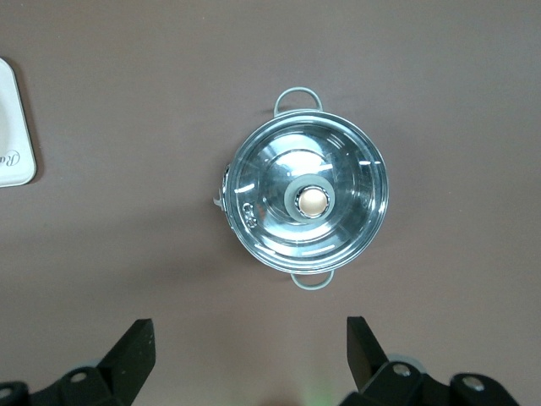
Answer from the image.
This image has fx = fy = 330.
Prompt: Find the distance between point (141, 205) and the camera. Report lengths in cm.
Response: About 60.5 cm from the camera.

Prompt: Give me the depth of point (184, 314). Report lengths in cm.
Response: Point (184, 314) sits about 64.3 cm away.

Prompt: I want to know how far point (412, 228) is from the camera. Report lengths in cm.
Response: The depth is 63.0 cm.

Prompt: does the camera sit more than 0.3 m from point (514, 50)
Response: Yep.

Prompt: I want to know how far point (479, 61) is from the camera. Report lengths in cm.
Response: About 58.1 cm from the camera.

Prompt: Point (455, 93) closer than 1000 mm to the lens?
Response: Yep.

